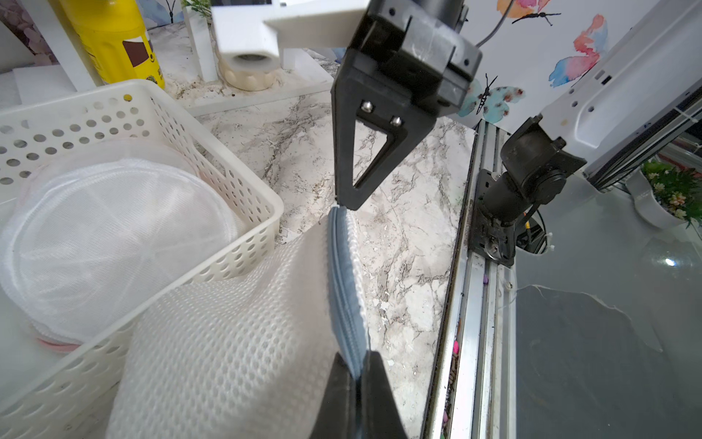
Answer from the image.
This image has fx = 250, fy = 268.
> In the gripper's frame of reference, is the white perforated basket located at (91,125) up or down from the jaws' axis, and how much? No need to be exact.
up by 2 inches
> My fingers need to get to the yellow bottle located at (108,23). Left or right, up or down, forward or back, by how much each? No need to be exact.
left by 11 inches; up by 6 inches; forward by 12 inches
> How far does the white perforated basket sit to either side of the jaws? No need to be exact.
left by 12 inches
> I need the approach-axis distance from the fingertips to the white perforated basket. No need to be exact.
9 inches
